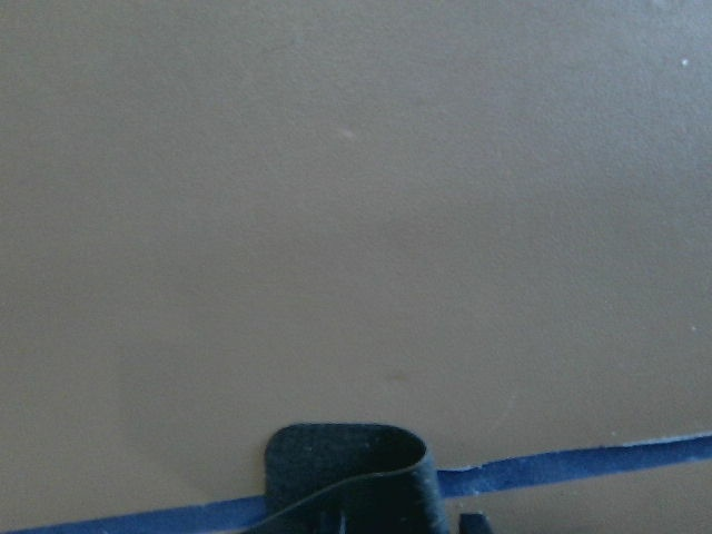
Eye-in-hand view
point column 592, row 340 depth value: 156 mm.
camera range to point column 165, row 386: 161 mm.
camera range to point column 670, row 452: 158 mm.
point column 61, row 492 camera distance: 167 mm.
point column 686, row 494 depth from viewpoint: 160 mm.
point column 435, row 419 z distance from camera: 160 mm.
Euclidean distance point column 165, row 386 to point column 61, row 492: 51 mm.
